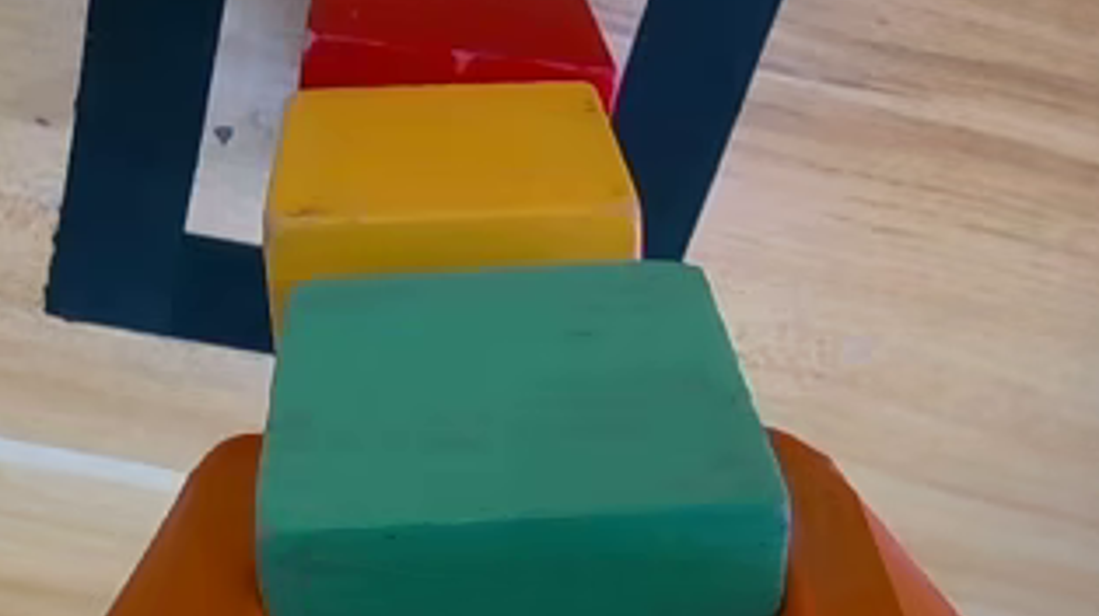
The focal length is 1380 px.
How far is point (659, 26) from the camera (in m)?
0.210
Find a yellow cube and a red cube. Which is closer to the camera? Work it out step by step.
Yellow cube: at (449, 173), depth ≈ 14.7 cm
Red cube: at (390, 26), depth ≈ 17.7 cm
Compare the depths: 14.7 < 17.7
Closer to the camera: yellow cube
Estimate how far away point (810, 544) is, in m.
0.115
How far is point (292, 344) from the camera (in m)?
0.124
